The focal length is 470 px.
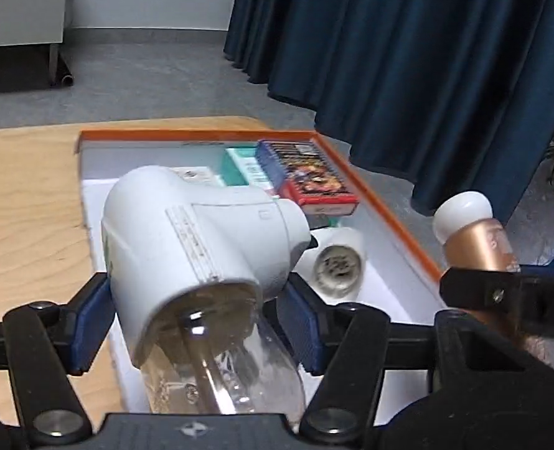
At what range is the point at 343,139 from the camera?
1.466 meters

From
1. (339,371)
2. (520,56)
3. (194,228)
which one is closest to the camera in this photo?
(339,371)

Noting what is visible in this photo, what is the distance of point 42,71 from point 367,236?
135.7 centimetres

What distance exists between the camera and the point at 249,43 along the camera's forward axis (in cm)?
166.4

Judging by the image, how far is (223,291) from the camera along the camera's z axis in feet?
0.379

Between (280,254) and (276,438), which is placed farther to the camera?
(280,254)

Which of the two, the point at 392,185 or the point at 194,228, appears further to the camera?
the point at 392,185

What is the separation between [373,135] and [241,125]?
0.849 meters

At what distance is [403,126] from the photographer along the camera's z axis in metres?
1.282

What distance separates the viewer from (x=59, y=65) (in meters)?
1.331

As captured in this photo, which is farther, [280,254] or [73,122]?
[73,122]

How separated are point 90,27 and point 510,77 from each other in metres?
1.462

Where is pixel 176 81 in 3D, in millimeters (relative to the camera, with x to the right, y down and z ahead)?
(-339, -493, 1514)

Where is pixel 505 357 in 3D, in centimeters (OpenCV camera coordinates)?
(4.7, 2.7, 8.4)

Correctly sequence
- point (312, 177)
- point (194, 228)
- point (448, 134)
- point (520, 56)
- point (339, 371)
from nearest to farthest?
point (339, 371) → point (194, 228) → point (312, 177) → point (520, 56) → point (448, 134)

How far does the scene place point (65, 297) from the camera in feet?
0.916

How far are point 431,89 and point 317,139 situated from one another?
2.904ft

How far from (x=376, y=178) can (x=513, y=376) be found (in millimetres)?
1295

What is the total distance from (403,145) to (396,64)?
246 mm

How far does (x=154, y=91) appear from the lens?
1.415 meters

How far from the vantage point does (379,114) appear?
1272 mm

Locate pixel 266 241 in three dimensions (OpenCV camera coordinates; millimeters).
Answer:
(-3, 5, 136)

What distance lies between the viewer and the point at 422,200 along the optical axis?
124.3cm
